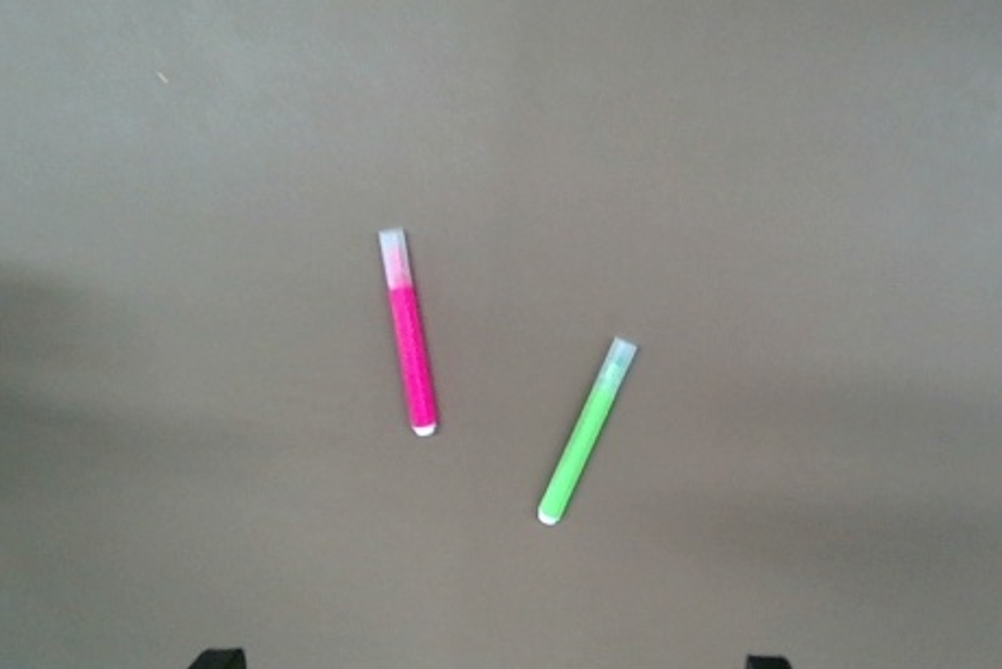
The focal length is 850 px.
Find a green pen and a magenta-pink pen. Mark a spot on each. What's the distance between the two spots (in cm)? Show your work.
Green pen: pixel (552, 506), depth ≈ 56.3 cm
Magenta-pink pen: pixel (412, 354), depth ≈ 53.7 cm
Difference across the image ≈ 13.4 cm
Depth difference = 56.3 - 53.7 = 2.6 cm
Distance = sqrt(difference across the image^2 + depth difference^2) = sqrt(13.4^2 + 2.6^2) = 13.6 cm
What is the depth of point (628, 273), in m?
0.536
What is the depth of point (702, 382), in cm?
54.9
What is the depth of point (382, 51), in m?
0.511
